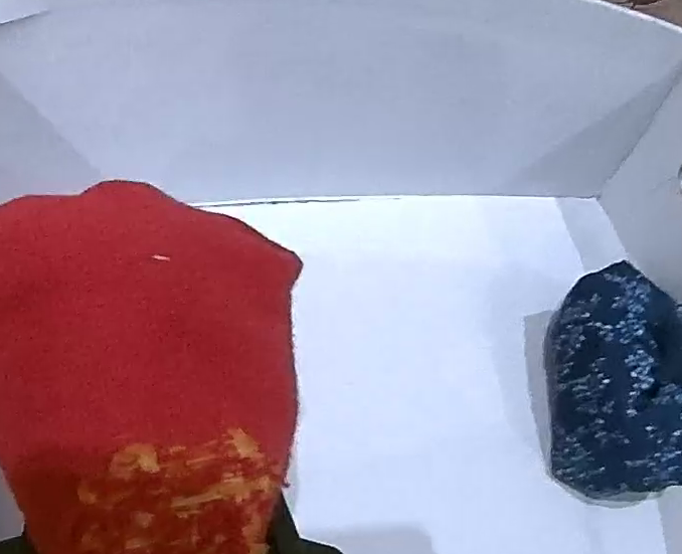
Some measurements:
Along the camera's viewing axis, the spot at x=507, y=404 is 226 millimeters out.
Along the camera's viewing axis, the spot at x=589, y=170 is 277 millimeters out.
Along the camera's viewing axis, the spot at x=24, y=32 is 155 millimeters out.
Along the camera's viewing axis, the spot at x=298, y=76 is 199 millimeters out.
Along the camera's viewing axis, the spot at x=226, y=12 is 171 millimeters out.
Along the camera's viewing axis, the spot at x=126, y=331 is 81 millimeters out.
